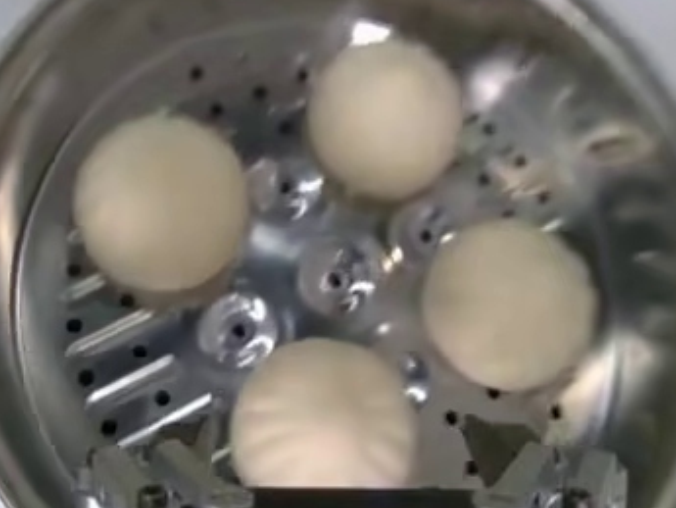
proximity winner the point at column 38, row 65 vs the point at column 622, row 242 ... point at column 38, row 65
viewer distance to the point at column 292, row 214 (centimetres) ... 30.6
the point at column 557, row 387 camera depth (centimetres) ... 29.3
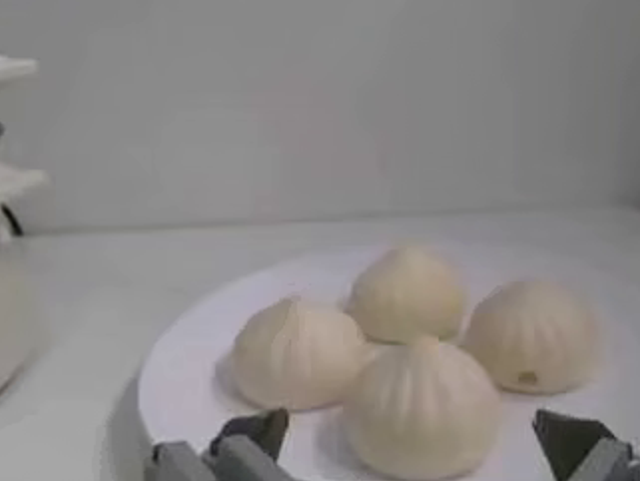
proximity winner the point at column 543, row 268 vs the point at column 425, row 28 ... point at column 543, row 268
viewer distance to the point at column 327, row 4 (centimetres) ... 62.8
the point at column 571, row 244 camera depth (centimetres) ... 60.3
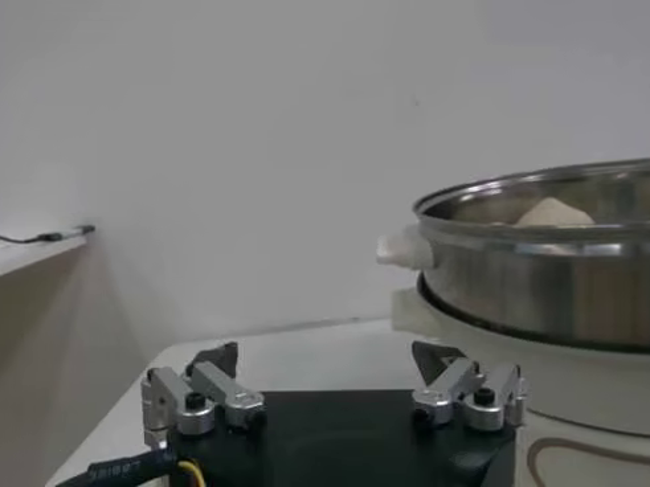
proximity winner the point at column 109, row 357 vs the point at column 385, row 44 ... point at column 385, row 44
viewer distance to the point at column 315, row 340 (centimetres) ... 66.4
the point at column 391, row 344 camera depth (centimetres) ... 61.6
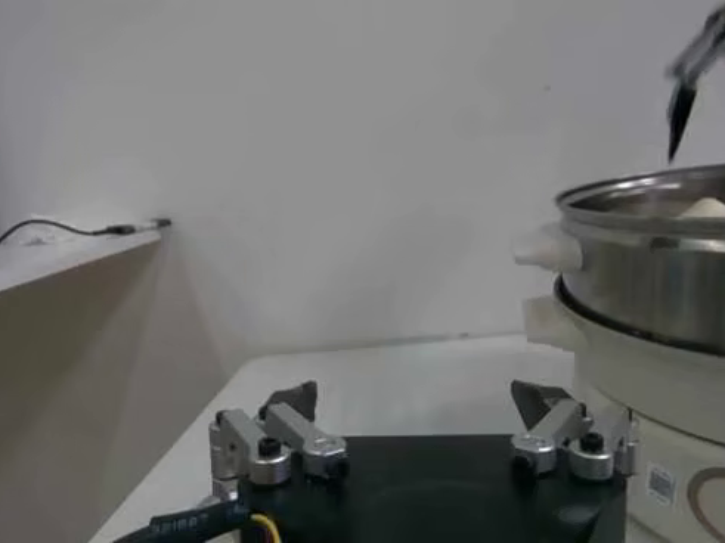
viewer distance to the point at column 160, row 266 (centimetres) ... 75.0
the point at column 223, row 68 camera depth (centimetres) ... 66.6
